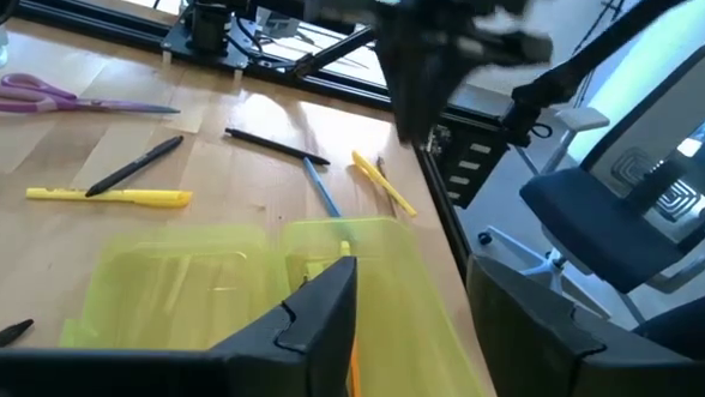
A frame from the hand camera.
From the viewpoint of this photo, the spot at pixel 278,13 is 0.891 metres away.
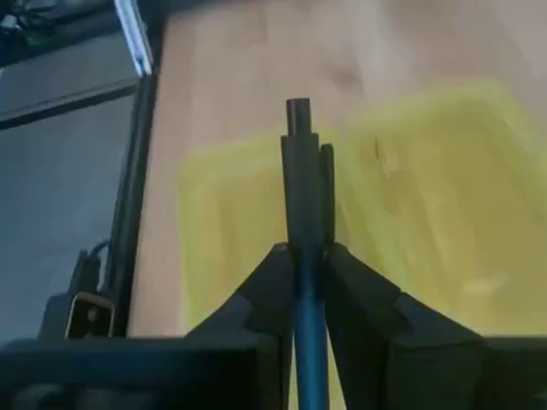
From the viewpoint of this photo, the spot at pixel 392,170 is 0.311 metres away.
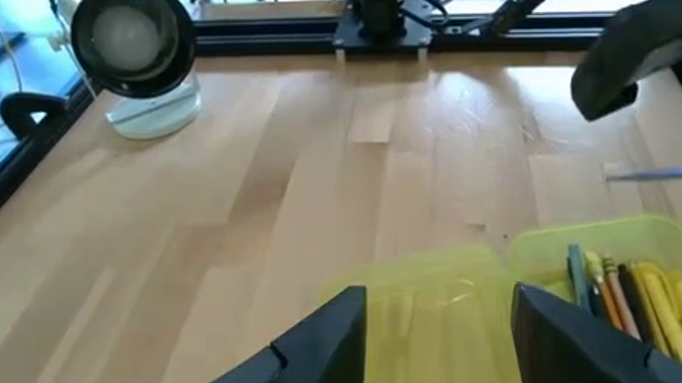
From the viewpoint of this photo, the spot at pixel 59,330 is 0.397 metres away.
